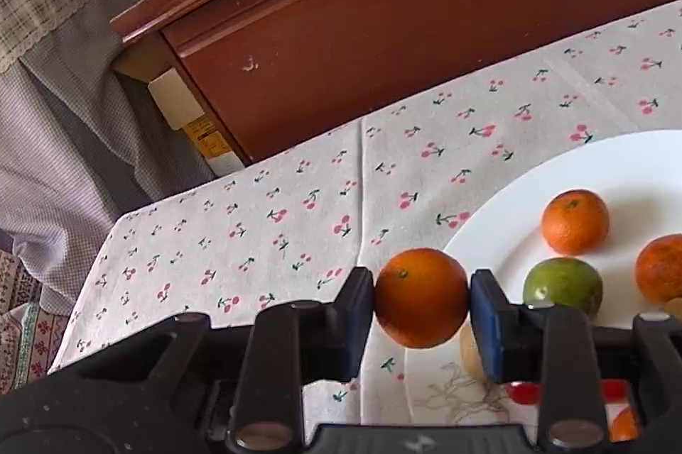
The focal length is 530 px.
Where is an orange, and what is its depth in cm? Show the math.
Position in the image: (420, 297)
Endpoints: (421, 247), (421, 349)
Size in the image = 349 - 247 = 102 px
Real size: about 2.7 cm
Depth = focal length * real size / size in the image = 530 * 2.7 / 102 = 14.0 cm
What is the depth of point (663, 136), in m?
0.250
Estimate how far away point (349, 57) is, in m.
0.412
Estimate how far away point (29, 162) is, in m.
0.525
